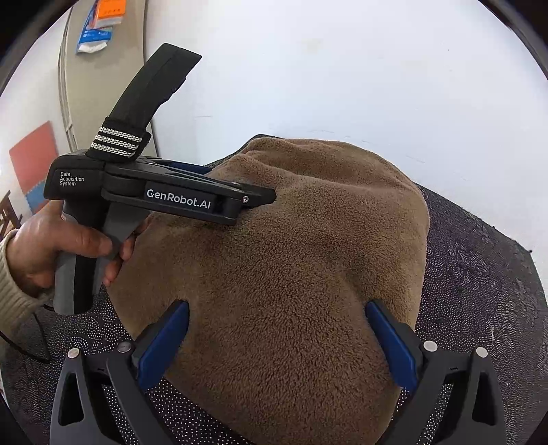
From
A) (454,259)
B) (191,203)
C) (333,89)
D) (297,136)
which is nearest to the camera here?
(191,203)

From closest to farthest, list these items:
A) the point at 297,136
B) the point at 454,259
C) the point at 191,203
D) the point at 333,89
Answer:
1. the point at 191,203
2. the point at 454,259
3. the point at 333,89
4. the point at 297,136

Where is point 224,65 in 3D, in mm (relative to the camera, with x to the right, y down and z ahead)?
(-151, -479, 449)

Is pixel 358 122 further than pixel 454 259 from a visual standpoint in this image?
Yes

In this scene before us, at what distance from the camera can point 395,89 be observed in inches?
11.66

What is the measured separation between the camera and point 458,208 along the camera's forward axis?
0.34m

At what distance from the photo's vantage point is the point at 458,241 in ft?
0.89

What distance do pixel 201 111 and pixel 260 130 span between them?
241 millimetres

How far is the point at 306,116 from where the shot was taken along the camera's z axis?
442mm

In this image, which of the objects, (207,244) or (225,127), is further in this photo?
(225,127)

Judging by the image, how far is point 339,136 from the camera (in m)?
0.43

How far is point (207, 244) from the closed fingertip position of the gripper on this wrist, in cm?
5.4

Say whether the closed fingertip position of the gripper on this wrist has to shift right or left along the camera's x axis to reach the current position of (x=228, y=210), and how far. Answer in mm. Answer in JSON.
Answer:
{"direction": "left", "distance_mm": 30}

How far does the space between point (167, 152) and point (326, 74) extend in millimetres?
746

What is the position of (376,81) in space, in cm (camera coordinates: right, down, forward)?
(19.7, -30.2, 30.6)

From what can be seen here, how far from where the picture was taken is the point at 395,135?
1.175ft

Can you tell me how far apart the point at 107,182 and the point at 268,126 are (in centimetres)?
50.3

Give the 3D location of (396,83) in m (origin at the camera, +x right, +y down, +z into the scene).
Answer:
(0.234, -0.294, 0.287)

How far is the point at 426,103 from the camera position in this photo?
10.89 inches

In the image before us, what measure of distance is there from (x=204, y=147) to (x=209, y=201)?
2.169 ft

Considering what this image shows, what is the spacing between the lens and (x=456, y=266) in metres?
0.23

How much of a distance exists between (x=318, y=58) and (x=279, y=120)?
0.20 meters

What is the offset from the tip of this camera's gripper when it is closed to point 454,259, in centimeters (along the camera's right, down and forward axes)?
(27.6, 0.5, 11.3)

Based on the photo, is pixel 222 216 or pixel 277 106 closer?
pixel 222 216

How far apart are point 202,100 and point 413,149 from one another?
62.0cm

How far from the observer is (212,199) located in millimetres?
118
